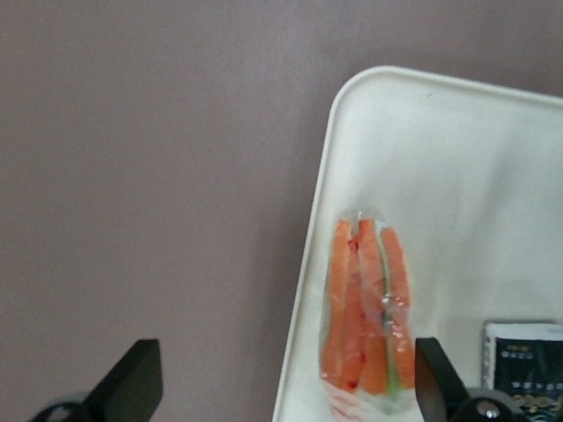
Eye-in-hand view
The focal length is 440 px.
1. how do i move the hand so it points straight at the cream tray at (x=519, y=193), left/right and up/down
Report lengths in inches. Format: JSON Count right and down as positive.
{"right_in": 5.4, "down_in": -1.4}
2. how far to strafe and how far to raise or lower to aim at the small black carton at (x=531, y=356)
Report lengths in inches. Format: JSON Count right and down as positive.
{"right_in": 5.5, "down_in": 2.4}
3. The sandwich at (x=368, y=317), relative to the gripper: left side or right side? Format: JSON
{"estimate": "right"}
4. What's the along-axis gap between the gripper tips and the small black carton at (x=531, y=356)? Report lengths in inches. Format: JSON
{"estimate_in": 4.2}
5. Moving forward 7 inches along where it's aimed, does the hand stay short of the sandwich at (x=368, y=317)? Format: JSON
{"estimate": false}
